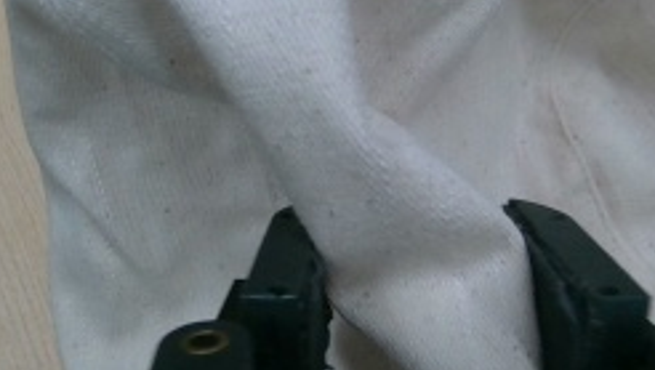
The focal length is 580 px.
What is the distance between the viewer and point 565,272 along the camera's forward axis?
0.253 feet

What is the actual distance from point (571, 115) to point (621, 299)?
0.371ft

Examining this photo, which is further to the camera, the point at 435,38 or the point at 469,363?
the point at 435,38

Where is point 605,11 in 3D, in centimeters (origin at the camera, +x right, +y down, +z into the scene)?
(8.0, -5.0, 16.3)

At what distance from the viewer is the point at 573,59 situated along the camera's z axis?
0.170m

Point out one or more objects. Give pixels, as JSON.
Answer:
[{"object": "cloth bag", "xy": [443, 51]}]

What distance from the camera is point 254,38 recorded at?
0.083 m

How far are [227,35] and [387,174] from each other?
0.098 feet

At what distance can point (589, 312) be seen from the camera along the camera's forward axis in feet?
0.228

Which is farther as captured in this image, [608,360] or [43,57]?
[43,57]

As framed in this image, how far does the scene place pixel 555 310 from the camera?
0.255 ft

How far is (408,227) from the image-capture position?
0.085m

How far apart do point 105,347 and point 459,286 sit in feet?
0.322

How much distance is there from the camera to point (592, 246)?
3.26 inches

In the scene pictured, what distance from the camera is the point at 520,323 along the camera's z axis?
84mm

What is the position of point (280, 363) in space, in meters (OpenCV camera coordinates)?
(-0.006, 0.023, 0.075)

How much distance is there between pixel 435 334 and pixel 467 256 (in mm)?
13

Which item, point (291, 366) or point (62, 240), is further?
point (62, 240)
